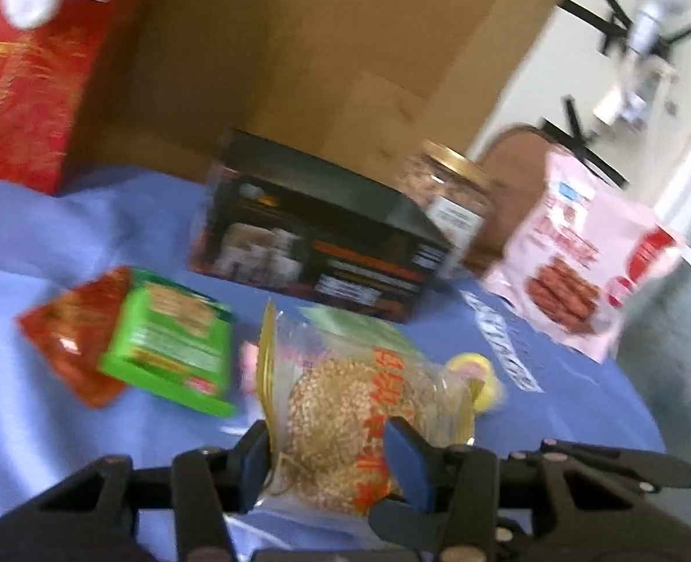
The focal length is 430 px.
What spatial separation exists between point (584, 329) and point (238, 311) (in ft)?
1.583

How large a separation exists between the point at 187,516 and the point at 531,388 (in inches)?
15.79

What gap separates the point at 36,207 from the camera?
262 mm

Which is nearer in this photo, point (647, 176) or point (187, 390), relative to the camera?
point (187, 390)

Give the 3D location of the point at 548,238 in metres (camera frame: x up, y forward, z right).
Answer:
(0.061, 0.526, 0.268)

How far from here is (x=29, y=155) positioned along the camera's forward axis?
27.1cm

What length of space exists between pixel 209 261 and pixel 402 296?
164 millimetres

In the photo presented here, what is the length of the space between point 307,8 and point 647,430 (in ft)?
2.164

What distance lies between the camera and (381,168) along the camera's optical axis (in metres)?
0.512

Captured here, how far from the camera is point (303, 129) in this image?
46.0cm

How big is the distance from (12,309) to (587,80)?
663 millimetres

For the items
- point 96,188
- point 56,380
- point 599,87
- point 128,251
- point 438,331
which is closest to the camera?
point 56,380

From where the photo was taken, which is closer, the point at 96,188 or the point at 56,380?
the point at 56,380

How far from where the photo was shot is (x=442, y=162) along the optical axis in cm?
44.0

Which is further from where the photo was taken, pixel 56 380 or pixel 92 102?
pixel 92 102

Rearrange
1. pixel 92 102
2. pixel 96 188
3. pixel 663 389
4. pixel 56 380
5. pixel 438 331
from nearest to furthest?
pixel 56 380 < pixel 92 102 < pixel 96 188 < pixel 438 331 < pixel 663 389

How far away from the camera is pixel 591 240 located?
0.494m

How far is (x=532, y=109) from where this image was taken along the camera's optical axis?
1.634 feet

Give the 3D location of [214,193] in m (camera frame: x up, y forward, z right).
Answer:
(0.062, 0.283, -0.089)

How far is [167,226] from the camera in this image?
0.334 metres

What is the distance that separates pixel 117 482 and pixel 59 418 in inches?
4.68

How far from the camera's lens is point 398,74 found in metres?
0.439

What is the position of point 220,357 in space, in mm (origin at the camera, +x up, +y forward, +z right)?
(-40, 223, -68)
